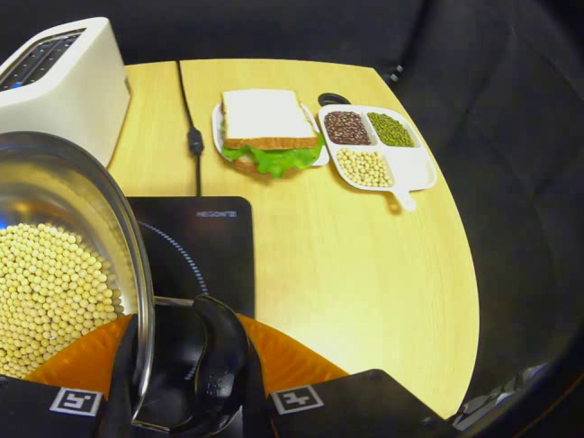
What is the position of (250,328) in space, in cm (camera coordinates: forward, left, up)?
(12.1, 1.5, -5.5)

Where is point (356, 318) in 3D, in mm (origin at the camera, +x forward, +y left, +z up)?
(270, -72, -109)

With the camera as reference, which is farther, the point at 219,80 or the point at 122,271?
the point at 219,80

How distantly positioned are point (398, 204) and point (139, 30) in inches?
24.59

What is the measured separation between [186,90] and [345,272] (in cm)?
38.6

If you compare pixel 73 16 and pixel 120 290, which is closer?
pixel 120 290

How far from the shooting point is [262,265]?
28.2 cm

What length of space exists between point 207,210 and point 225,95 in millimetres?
204

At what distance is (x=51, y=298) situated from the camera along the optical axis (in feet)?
0.450

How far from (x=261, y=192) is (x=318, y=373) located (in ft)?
0.855

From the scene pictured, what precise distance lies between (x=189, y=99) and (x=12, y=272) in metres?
0.376

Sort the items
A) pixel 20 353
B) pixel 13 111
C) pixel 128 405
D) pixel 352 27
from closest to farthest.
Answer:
pixel 128 405 → pixel 20 353 → pixel 13 111 → pixel 352 27

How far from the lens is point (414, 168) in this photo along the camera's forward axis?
1.172 ft

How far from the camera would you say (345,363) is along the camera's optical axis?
24.6 cm

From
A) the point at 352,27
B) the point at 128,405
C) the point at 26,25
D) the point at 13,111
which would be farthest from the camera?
the point at 352,27

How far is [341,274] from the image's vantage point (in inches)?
11.46

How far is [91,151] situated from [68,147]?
0.175 meters

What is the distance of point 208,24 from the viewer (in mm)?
485

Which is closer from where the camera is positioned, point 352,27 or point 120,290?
point 120,290

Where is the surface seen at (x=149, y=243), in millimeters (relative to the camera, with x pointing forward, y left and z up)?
(224, 118, -25)

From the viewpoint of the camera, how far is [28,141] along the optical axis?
119 millimetres

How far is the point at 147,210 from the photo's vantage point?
0.785 feet

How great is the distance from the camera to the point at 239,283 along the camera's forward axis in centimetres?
22.5
